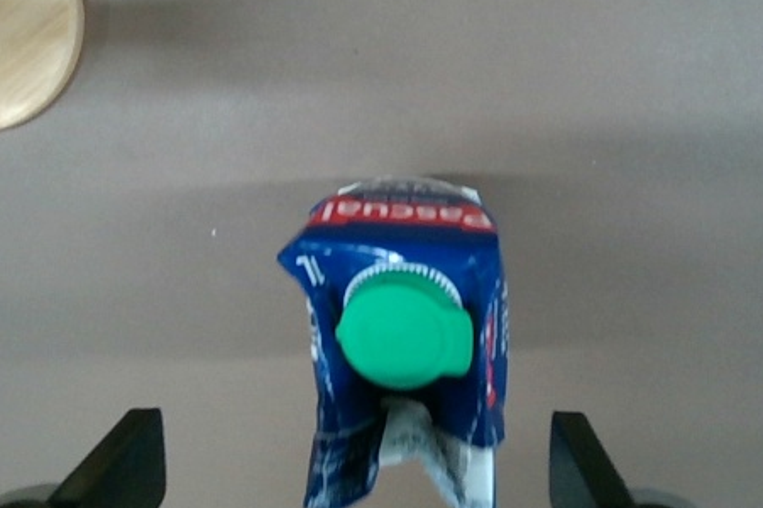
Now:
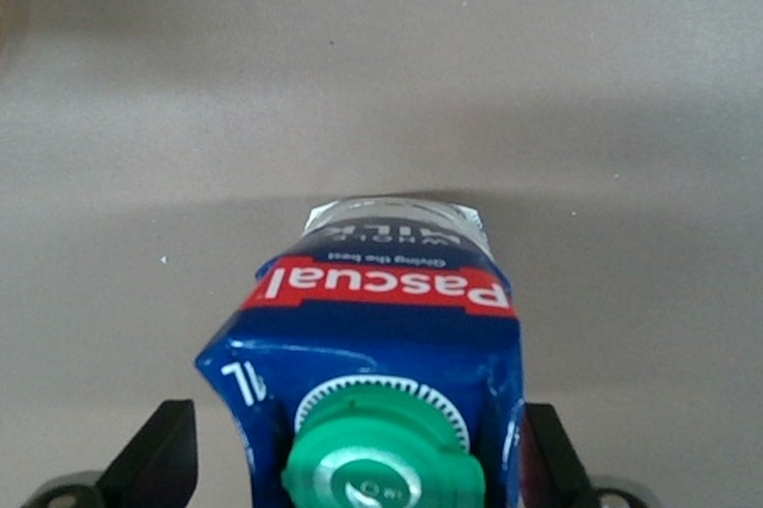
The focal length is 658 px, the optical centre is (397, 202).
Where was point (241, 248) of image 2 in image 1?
[278, 222]
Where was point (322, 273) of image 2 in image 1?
[360, 205]
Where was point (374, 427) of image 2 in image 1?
[398, 293]
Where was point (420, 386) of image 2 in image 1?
[429, 270]
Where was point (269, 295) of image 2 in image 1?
[325, 218]
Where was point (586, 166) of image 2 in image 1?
[568, 154]
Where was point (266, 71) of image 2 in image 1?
[301, 75]
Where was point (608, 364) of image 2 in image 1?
[589, 324]
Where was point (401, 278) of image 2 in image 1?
[416, 209]
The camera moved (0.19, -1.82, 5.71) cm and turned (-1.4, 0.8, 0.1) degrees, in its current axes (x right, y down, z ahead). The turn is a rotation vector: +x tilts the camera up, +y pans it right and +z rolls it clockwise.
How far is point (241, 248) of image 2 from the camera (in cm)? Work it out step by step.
In image 1: (278, 222)
Lens distortion: small
With the camera's turn undone = (278, 222) rotated by (1.4, -0.8, -0.1) degrees = (269, 206)
Disparity in y = 206 - 248 = -42 px
Pixels from centre = 206 - 202 = 4 px
Depth = (focal length × move down - pixels from centre × move ahead) / disparity = (658 × (-1.82) - 4 × 5.71) / (-42) = (-1197.56 - 22.84) / (-42) = -1220.4 / (-42) = 29.1 cm
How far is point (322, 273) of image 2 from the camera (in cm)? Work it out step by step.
In image 1: (360, 205)
Lens distortion: small
With the camera's turn undone = (360, 205) rotated by (1.4, -0.8, -0.1) degrees = (351, 189)
Disparity in y = 189 - 273 = -84 px
Pixels from centre = 189 - 202 = -13 px
Depth = (focal length × move down - pixels from centre × move ahead) / disparity = (658 × (-1.82) - (-13) × 5.71) / (-84) = (-1197.56 - (-74.23)) / (-84) = -1123.33 / (-84) = 13.4 cm
